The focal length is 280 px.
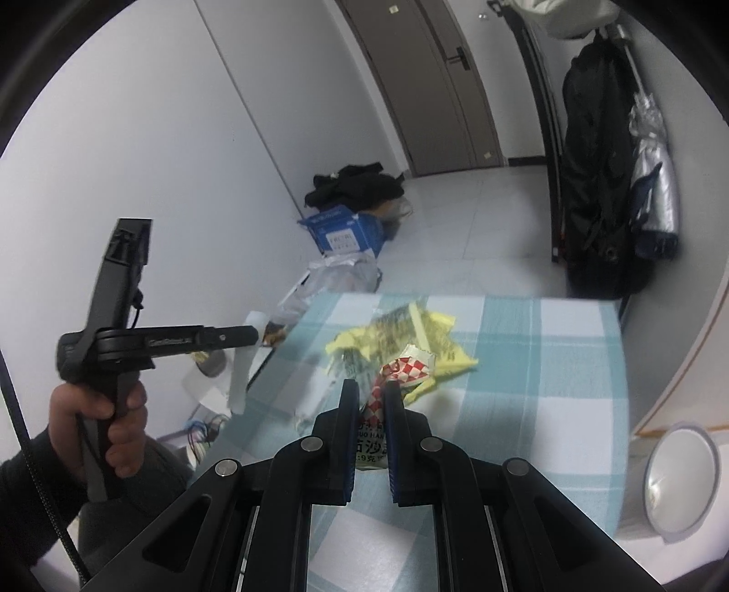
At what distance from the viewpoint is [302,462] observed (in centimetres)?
7.0

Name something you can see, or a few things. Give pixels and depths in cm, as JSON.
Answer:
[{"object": "red-and-white checkered paper snack wrapper", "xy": [406, 369], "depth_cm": 13.0}]

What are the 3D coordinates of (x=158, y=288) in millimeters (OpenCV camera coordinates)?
(-736, -94, 762)

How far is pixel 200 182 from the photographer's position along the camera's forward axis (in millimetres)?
849

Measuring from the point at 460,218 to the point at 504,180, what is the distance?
0.668 metres

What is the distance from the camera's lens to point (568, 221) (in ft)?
1.162

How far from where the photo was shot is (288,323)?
1.083m

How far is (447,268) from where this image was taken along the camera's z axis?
1139mm

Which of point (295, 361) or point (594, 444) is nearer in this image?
point (594, 444)

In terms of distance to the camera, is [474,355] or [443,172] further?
[443,172]

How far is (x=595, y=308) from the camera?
0.245 m

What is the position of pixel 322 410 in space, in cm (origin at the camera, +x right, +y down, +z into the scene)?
(-5.5, 10.6, 29.7)

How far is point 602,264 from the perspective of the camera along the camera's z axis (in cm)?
31.3

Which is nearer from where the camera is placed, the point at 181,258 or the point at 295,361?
the point at 295,361

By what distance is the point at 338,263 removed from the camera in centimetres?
126.2

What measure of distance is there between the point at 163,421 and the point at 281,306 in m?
0.662

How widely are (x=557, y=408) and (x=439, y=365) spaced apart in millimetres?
117

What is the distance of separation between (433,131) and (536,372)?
2401 mm
